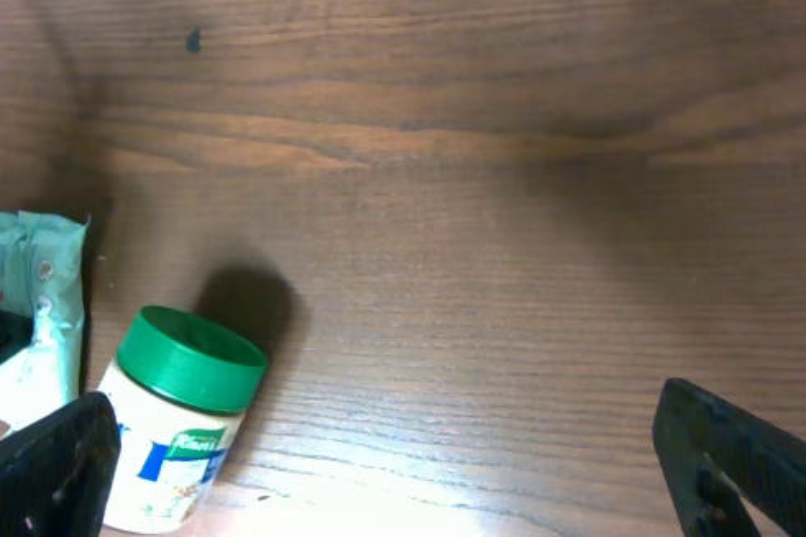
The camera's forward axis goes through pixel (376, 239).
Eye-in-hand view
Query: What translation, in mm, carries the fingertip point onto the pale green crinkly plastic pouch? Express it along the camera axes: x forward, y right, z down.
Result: (198, -194, -24)
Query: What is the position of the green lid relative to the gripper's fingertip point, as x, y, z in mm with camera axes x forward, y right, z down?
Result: (132, -76, 18)
